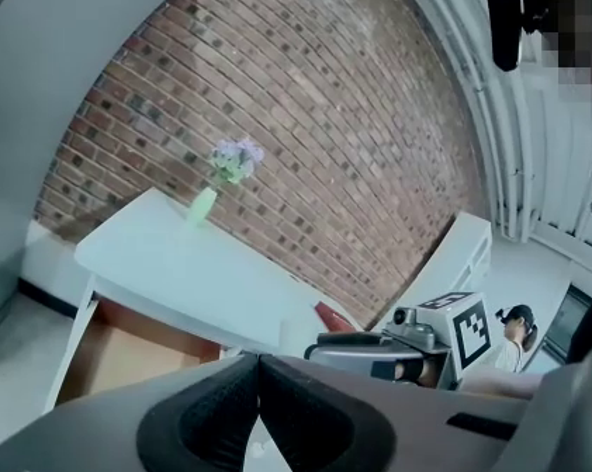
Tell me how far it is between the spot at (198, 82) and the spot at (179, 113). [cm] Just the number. 14.3
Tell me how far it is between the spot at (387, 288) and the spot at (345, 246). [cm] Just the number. 69.9
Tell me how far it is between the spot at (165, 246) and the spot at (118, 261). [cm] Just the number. 15.5
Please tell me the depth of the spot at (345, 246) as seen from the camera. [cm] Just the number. 128.2
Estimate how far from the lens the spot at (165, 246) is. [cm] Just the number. 39.4
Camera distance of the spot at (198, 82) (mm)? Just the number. 662
